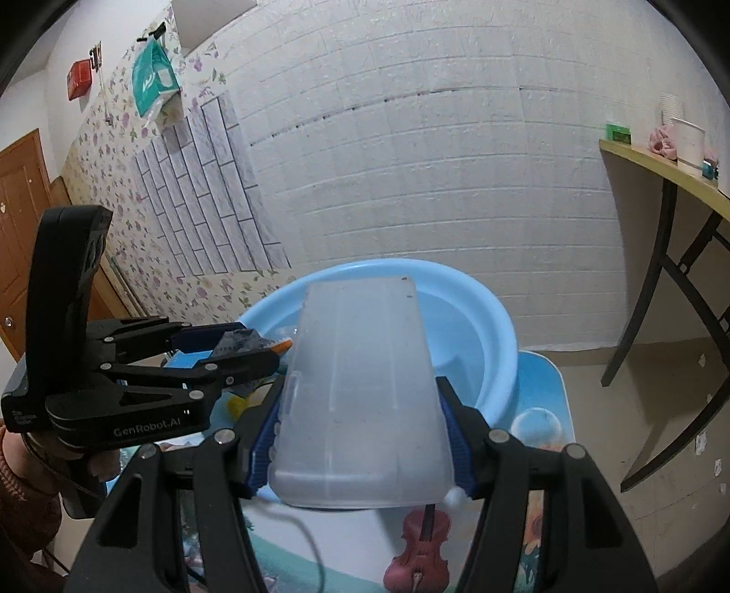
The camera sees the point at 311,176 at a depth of 65.5 cm.
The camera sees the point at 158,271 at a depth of 111.0 cm.
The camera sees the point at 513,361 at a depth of 15.3 cm.
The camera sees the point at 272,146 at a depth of 62.1 cm.
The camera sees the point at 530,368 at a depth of 24.9 cm.
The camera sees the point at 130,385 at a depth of 9.4 cm.
